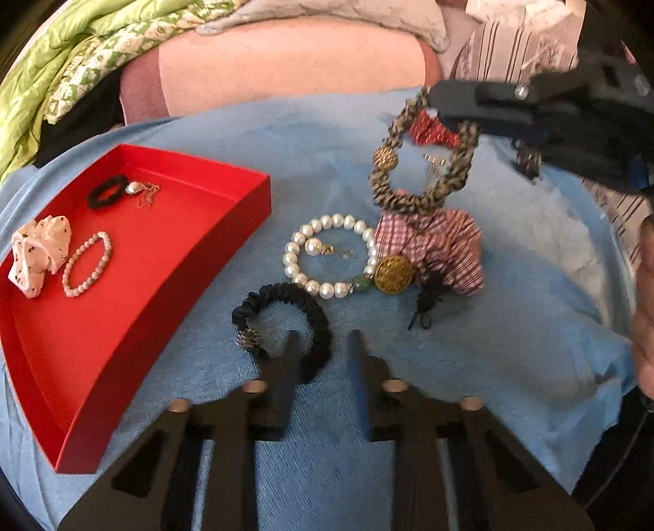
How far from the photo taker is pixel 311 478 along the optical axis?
0.09 m

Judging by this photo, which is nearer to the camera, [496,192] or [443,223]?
[443,223]

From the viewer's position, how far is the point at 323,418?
0.11 meters

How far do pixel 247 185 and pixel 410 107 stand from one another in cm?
12.9

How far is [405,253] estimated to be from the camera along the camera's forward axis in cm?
15.5

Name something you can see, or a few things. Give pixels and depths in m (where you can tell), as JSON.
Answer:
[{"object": "silver pendant", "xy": [141, 190], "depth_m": 0.196}, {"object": "pale bead bracelet", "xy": [87, 264]}, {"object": "gold medallion", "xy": [393, 275], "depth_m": 0.150}, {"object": "white spotted scrunchie", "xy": [39, 253]}, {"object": "blue cloth", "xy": [511, 327], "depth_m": 0.144}, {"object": "leopard-print scrunchie", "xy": [421, 163], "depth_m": 0.260}]

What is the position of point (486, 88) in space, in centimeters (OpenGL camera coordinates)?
(6.1, 7.0, -6.0)

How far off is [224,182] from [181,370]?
145mm

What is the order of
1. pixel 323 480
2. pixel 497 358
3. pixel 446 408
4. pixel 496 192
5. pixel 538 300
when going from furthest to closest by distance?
pixel 496 192
pixel 538 300
pixel 497 358
pixel 323 480
pixel 446 408

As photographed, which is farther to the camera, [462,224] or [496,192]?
[496,192]

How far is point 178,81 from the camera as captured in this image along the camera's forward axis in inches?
11.89

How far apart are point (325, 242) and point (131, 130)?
0.43 metres

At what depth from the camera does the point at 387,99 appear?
42.0 centimetres

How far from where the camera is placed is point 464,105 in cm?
7.3

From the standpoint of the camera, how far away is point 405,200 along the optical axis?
0.11 m

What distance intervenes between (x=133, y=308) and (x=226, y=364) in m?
0.08

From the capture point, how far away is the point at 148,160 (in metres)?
0.20

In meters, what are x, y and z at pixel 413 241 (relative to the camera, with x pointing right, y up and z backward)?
(0.057, 0.021, -0.154)
